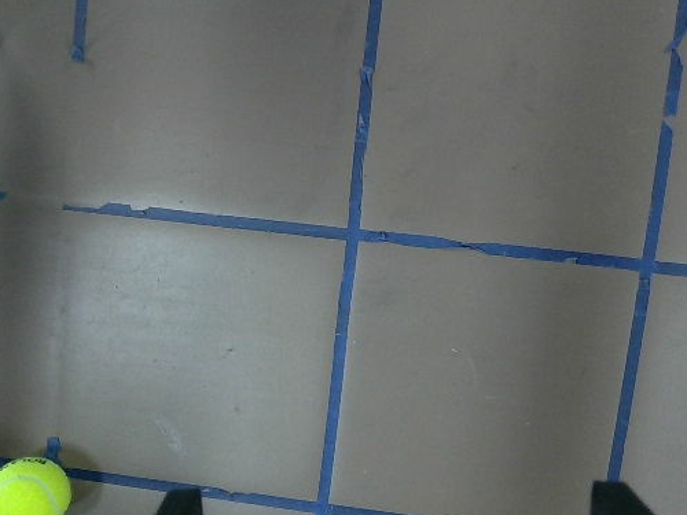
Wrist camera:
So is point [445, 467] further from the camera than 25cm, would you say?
yep
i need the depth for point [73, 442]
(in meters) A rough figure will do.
0.56m
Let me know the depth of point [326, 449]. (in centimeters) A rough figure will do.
54cm
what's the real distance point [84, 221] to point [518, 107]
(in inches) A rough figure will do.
15in
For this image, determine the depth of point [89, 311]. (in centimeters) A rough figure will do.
55cm
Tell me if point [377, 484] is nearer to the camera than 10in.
nope
